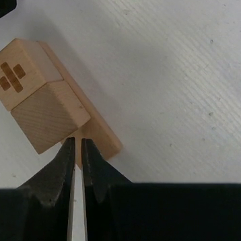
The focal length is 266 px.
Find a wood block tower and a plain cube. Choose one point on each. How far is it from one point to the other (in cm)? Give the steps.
Wood block tower: pixel (37, 91), depth: about 14.3 cm
Plain cube: pixel (46, 116), depth: about 14.3 cm
Gap across the image: about 1.4 cm
Depth gap = 14.3 - 14.3 = 0.0 cm
Straight-line distance = sqrt(gap across the image^2 + depth gap^2) = sqrt(1.4^2 + 0.0^2) = 1.4 cm
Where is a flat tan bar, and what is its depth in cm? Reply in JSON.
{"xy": [100, 132], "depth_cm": 16.7}
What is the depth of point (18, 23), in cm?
18.4
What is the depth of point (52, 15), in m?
0.177
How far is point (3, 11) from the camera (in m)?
0.159
